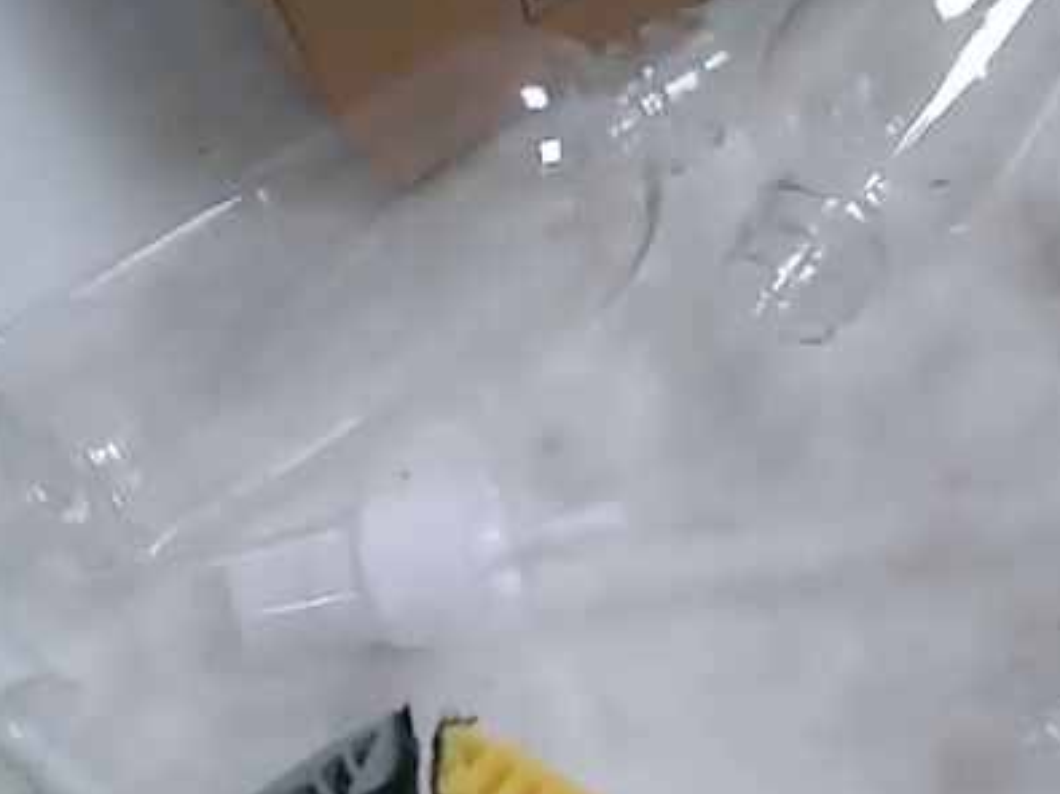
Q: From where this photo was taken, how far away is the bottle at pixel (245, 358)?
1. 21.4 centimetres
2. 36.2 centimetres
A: 1
